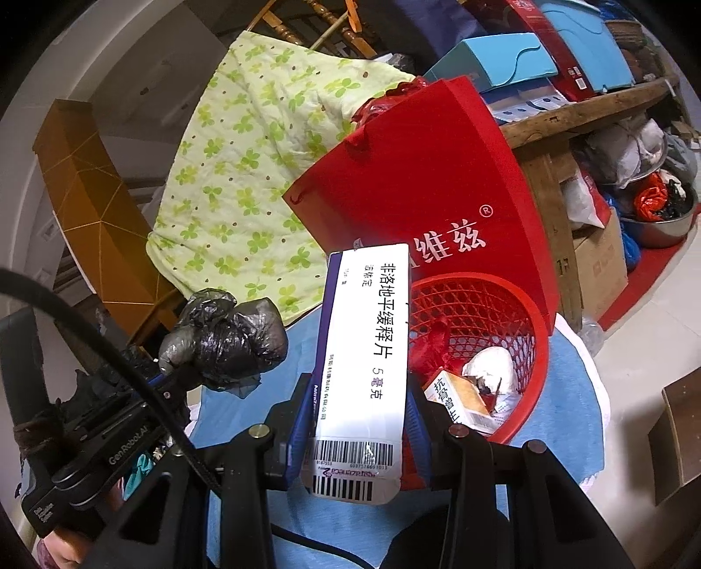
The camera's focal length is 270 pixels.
Compare the depth of the basket near 525,315 and pixel 527,204; which is closer to the camera? The basket near 525,315 is nearer.
Is the black bag near 228,337 or the medicine box near 363,363 the nearer one? I'd say the medicine box.
how far is it the black bag near 228,337 to the medicine box near 363,363
Round it. About 5 inches.
In this picture, how far from the camera is pixel 532,373? Round it. I'd say 6 inches.
Does the camera see pixel 430,114 from a shorter distance than pixel 166,282? Reply YES or NO. YES.
Any idea how far the basket near 525,315 is from pixel 424,502? Round it. Roughly 9 inches.
From the camera, how far is pixel 474,358? Round it. I'd say 11 inches.
Can you tell how far pixel 424,502 is from the camera? Round it. About 9 inches from the camera.
